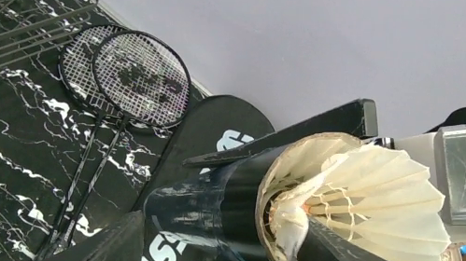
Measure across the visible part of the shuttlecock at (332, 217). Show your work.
True size ≈ 7.1 cm
Edge pixels: (263, 235), (438, 192)
Apparent size = √((438 - 263)² + (235 - 192)²) = 180 px
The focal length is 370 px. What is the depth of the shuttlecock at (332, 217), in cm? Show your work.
Distance = focal length × true size / apparent size = 370 × 7.1 / 180 = 14.6 cm
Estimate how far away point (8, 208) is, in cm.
47.2
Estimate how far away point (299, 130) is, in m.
0.214
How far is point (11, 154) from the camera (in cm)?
50.6
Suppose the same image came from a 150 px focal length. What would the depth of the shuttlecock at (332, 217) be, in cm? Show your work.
Distance = focal length × true size / apparent size = 150 × 7.1 / 180 = 5.9 cm
